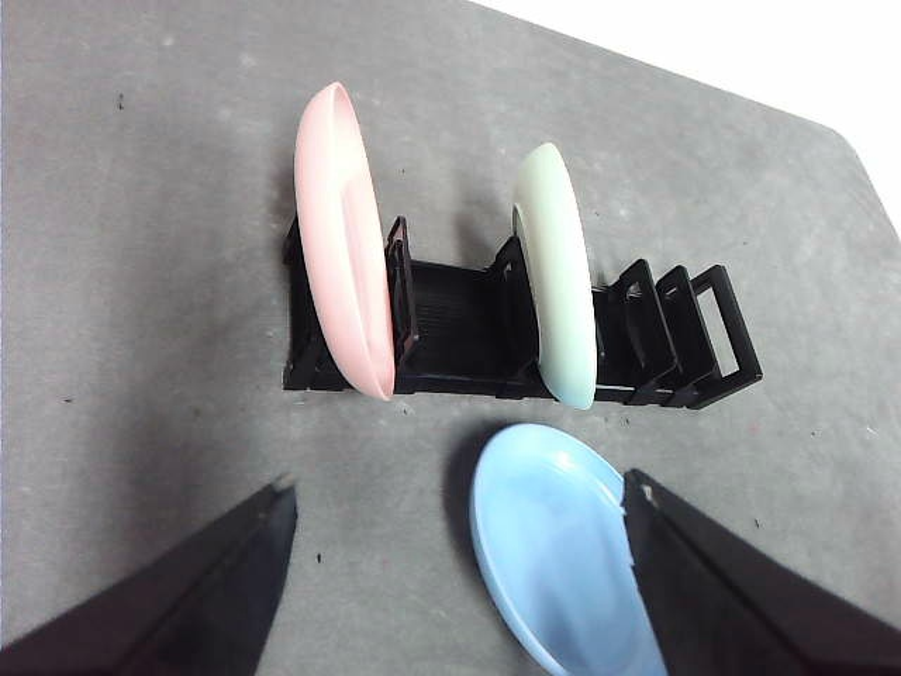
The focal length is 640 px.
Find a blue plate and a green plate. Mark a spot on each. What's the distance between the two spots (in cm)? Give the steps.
Blue plate: at (556, 542), depth ~ 48.7 cm
Green plate: at (556, 268), depth ~ 38.9 cm
Gap in the image plane ~ 19.9 cm
Depth gap = 48.7 - 38.9 = 9.8 cm
Straight-line distance = sqrt(gap in the image plane**2 + depth gap**2) = sqrt(19.9**2 + 9.8**2) = 22.2 cm
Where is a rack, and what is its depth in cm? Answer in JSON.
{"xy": [451, 324], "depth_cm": 53.0}
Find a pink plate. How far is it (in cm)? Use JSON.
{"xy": [345, 254], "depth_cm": 32.3}
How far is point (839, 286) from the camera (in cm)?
83.9
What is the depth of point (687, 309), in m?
0.585
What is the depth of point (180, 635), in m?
0.082
